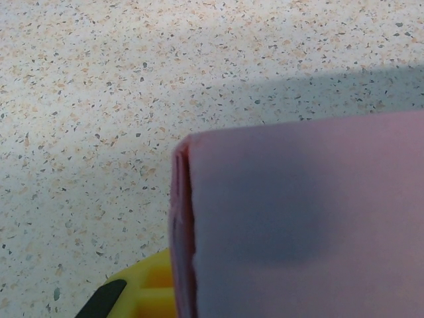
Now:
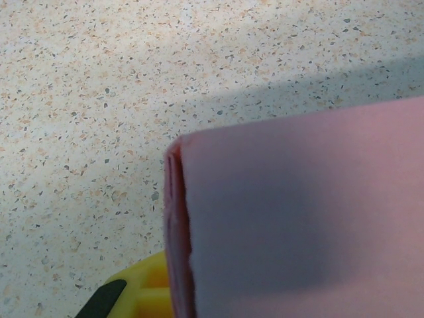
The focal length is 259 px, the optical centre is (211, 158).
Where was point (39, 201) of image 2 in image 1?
[67, 166]
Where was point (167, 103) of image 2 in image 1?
[204, 85]
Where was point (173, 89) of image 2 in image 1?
[212, 72]
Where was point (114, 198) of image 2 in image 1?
[142, 173]
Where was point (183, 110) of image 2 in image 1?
[220, 95]
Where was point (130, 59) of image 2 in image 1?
[171, 36]
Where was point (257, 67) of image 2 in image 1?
[300, 61]
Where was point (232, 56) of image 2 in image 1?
[275, 46]
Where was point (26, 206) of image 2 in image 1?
[54, 168]
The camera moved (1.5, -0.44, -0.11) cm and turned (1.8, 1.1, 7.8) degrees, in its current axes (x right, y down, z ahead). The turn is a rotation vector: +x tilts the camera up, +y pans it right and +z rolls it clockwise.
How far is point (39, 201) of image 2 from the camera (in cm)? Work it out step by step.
Match in image 1: (67, 166)
Lens distortion: small
With the camera's turn undone = (67, 166) rotated by (-1.8, -1.1, -7.8) degrees = (63, 194)
Disparity in x = 63 - 39 = 24 px
Pixels from centre = 63 - 211 = -148 px
Depth = (focal length * move right - pixels from centre * move ahead) / disparity = (259 * 1.5 - (-148) * (-0.11)) / 24 = (388.5 - 16.28) / 24 = 372.22 / 24 = 15.5 cm
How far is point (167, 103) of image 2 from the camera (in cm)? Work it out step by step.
Match in image 1: (204, 85)
Lens distortion: small
With the camera's turn undone = (204, 85) rotated by (-1.8, -1.1, -7.8) degrees = (190, 96)
Disparity in x = 190 - 167 = 23 px
Pixels from centre = 190 - 211 = -21 px
Depth = (focal length * move right - pixels from centre * move ahead) / disparity = (259 * 1.5 - (-21) * (-0.11)) / 23 = (388.5 - 2.31) / 23 = 386.19 / 23 = 16.8 cm
